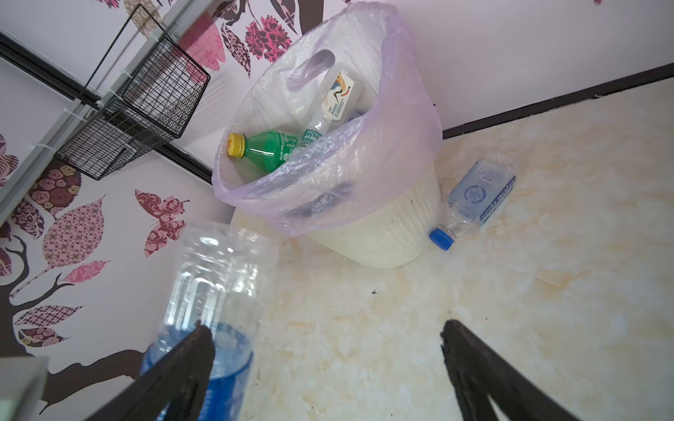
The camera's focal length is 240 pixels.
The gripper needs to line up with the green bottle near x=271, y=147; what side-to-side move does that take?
7.6cm left
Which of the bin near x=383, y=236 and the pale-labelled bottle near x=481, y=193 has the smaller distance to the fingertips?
The bin
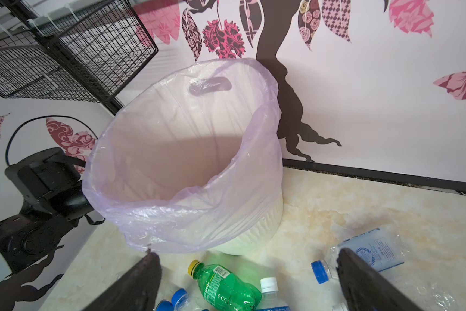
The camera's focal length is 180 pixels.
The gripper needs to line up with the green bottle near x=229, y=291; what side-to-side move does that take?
3.2cm left
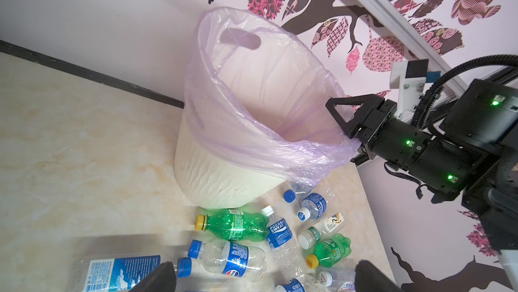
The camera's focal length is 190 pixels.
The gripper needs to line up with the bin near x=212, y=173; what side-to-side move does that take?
7.9cm left
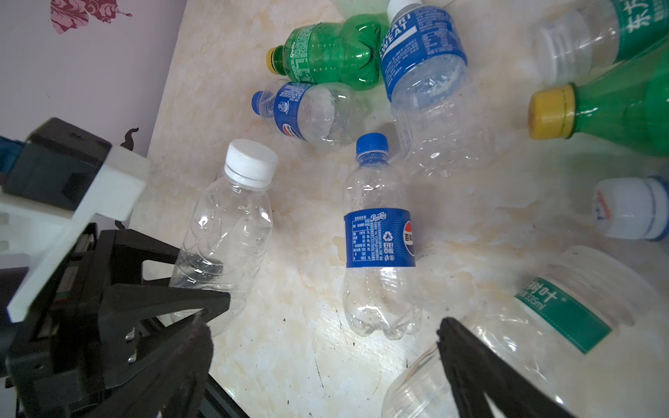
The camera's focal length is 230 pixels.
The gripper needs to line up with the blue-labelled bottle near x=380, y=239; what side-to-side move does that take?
4.3cm right
